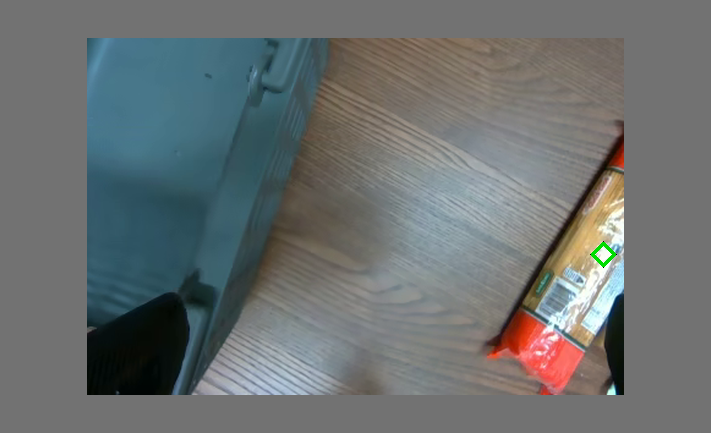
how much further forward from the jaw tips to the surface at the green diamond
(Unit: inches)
10.2 inches
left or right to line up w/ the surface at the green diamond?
Right
